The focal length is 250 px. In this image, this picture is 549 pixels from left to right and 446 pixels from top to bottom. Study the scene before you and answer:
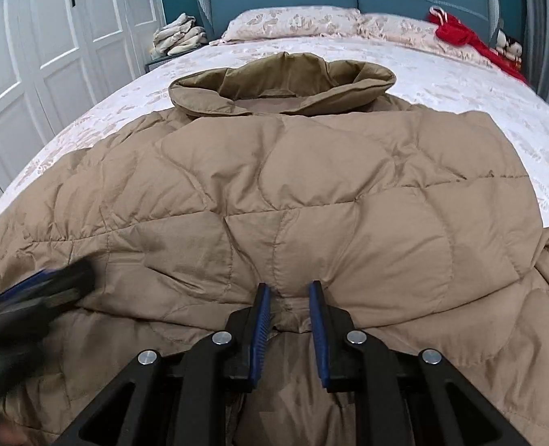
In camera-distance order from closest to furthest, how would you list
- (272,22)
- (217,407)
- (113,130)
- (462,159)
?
(217,407) → (462,159) → (113,130) → (272,22)

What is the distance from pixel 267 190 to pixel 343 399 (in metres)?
0.108

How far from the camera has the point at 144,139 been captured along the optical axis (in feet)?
0.734

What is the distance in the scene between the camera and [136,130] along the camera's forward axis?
254mm

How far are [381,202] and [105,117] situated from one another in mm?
580

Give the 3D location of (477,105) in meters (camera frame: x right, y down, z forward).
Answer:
(0.364, -0.219, 0.303)

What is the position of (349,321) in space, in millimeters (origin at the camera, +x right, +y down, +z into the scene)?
(27, 36, 83)

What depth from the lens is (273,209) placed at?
0.425 feet

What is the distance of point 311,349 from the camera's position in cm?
9.7

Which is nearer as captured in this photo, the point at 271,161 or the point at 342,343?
the point at 342,343

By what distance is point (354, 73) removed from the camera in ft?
0.719

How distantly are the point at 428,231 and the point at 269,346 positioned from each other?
0.298 ft

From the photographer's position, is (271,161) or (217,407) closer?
(217,407)

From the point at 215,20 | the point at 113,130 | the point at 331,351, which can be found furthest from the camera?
the point at 215,20

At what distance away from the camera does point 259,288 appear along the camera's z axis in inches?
4.22

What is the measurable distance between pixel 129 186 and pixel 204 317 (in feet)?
0.352

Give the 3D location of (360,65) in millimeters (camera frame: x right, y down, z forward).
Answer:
(86, -163, 209)

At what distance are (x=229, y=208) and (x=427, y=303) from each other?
0.354ft

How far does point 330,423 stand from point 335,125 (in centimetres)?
17.6

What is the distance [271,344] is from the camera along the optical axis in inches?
4.02

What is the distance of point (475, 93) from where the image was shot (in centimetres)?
36.0

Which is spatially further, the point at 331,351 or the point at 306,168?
the point at 306,168

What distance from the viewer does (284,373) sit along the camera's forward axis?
0.301 ft
